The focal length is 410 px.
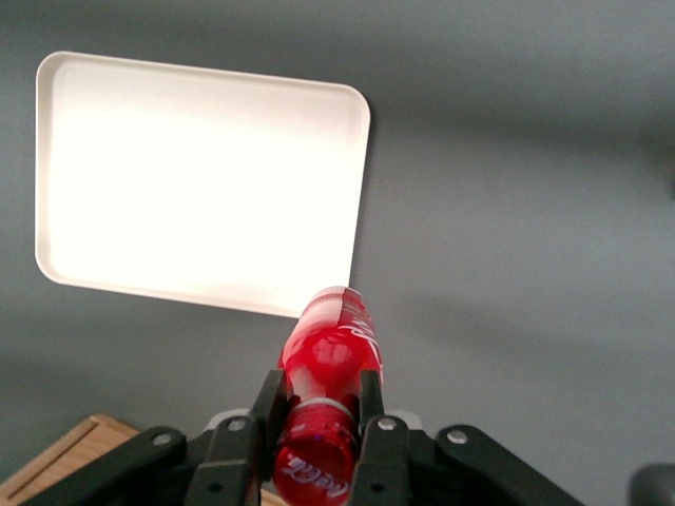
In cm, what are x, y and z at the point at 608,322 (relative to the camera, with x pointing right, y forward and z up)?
(31.3, 47.5, -8.1)

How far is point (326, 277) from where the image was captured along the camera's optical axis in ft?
1.58

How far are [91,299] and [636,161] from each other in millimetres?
661

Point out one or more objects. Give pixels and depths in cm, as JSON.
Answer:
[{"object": "pale cream tray", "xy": [200, 178], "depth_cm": 47.2}, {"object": "small red coke bottle", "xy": [328, 364], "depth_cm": 17.0}]

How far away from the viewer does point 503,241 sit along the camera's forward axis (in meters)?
0.47

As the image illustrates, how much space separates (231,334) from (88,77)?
0.34m

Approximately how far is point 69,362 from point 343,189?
0.41m

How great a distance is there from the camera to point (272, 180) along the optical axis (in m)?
0.47

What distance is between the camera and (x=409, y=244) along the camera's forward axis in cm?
47.2

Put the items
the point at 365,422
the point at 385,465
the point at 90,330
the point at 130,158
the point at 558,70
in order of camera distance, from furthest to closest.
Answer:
the point at 90,330, the point at 130,158, the point at 558,70, the point at 365,422, the point at 385,465

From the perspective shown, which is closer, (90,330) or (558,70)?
(558,70)

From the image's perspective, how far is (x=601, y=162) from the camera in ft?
1.47

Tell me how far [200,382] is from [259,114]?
33.5cm

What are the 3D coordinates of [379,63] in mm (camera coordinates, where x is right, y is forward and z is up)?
(40, 443, 208)

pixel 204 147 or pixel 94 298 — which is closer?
pixel 204 147

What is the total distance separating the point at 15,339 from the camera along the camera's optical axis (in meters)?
0.51

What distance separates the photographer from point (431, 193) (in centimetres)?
46.2

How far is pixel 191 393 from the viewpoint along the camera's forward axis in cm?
51.4
